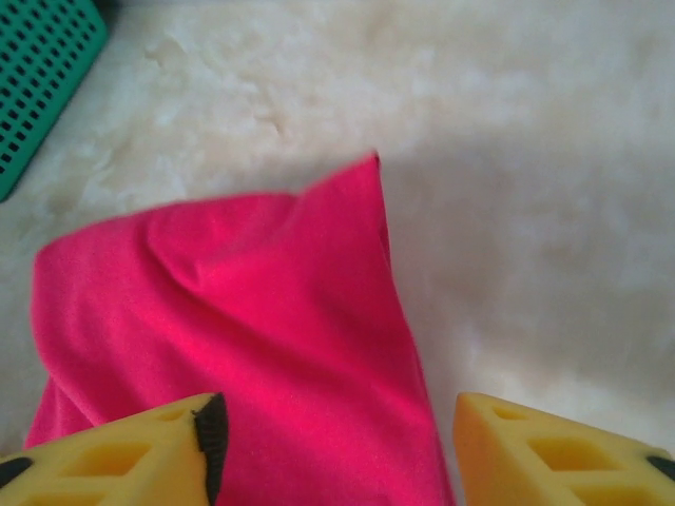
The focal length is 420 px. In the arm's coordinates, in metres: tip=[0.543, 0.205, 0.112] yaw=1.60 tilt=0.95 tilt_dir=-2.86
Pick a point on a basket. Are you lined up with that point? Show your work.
Basket: at (53, 39)
Where the gripper would land if lowered straight down: (401, 431)
Offset right in the image ~ -0.257 m
Offset up in the image ~ 0.298 m
Image right, in the arm's axes = (cos(yaw), sin(yaw)) = (cos(1.60), sin(1.60)) = (-0.029, 1.000)
Image up, in the arm's axes = (-sin(yaw), cos(yaw)) = (-1.000, -0.029)
Move = offset right * image right + offset up * image up = -0.257 * (-0.029, 1.000) + 0.298 * (-1.000, -0.029) = (-0.291, -0.266) m
Target = tip + move = (0.543, 0.205) + (-0.291, -0.266) = (0.252, -0.061) m
Length of the move = sqrt((-0.291)**2 + (-0.266)**2) = 0.394 m
Lined up (within 0.02 m)? 0.394 >= 0.02, so no
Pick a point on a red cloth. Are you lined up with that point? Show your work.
Red cloth: at (345, 408)
Where the gripper would land if lowered straight down: (401, 431)
Offset right in the image ~ -0.020 m
Offset up in the image ~ 0.009 m
Image right, in the arm's axes = (cos(yaw), sin(yaw)) = (cos(1.60), sin(1.60)) = (-0.029, 1.000)
Image up, in the arm's axes = (-sin(yaw), cos(yaw)) = (-1.000, -0.029)
Move = offset right * image right + offset up * image up = -0.020 * (-0.029, 1.000) + 0.009 * (-1.000, -0.029) = (-0.008, -0.020) m
Target = tip + move = (0.543, 0.205) + (-0.008, -0.020) = (0.535, 0.185) m
Length of the move = sqrt((-0.008)**2 + (-0.020)**2) = 0.022 m
Lined up (within 0.02 m)? 0.022 >= 0.02, so no
